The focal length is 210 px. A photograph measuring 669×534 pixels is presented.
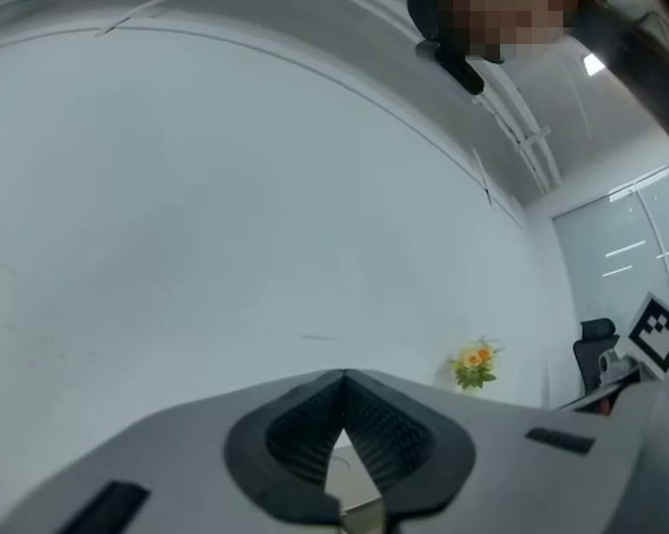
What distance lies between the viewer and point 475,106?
1.62m

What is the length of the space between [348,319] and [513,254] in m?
1.48

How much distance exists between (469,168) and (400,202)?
3.194ft

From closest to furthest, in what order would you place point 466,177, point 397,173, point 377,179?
point 377,179, point 397,173, point 466,177

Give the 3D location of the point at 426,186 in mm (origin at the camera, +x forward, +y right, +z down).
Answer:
(823, 398, -355)

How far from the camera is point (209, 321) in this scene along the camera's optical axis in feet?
1.13

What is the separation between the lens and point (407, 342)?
54.6 cm

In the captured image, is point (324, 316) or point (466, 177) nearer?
point (324, 316)

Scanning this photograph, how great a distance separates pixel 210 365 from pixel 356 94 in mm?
1129

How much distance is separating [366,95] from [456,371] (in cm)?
120.5

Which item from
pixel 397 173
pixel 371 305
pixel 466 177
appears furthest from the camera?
pixel 466 177

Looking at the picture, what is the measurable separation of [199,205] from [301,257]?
0.814 ft

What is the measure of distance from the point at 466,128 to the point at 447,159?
1040mm

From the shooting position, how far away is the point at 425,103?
1.30 metres

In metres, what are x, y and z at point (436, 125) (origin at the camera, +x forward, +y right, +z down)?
(1.223, 0.716, -1.015)

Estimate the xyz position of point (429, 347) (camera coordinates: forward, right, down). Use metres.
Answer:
(0.582, 0.293, 0.251)

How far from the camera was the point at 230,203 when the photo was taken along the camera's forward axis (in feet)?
1.37

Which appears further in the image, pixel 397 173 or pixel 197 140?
pixel 397 173

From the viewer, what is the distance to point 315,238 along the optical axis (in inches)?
19.57

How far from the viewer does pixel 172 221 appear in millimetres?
353

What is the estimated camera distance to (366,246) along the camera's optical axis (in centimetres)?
56.5

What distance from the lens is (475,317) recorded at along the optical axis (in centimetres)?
75.4

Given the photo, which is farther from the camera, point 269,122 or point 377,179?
point 377,179
